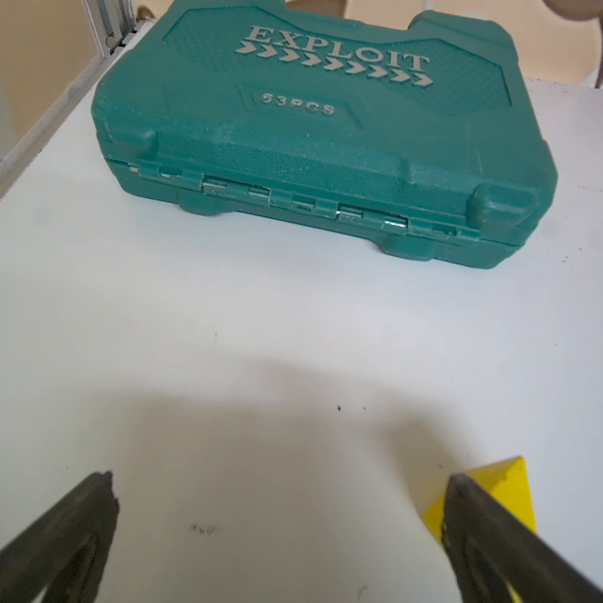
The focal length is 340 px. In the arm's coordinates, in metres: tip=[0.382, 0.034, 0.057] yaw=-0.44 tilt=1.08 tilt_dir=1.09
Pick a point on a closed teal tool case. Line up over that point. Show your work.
Closed teal tool case: at (319, 131)
Spot straight below the gripper: (271, 507)
Offset right in the picture ≈ 0.020 m
Offset up in the picture ≈ 0.148 m
Picture right, in the arm's axes = (cos(yaw), sin(yaw)) = (cos(-0.44), sin(-0.44)) = (0.905, -0.426)
Picture up, in the arm's axes = (-sin(yaw), cos(yaw)) = (0.426, 0.905)
Move = offset right × picture right + offset up × picture up = 0.020 × (0.905, -0.426) + 0.148 × (0.426, 0.905) = (0.081, 0.125) m
Goal = tip + move = (0.382, 0.034) + (0.081, 0.125) = (0.463, 0.159) m
Length of the move = √(0.081² + 0.125²) = 0.149 m
Lined up already (within 0.02 m)? 0.149 ≥ 0.02, so no
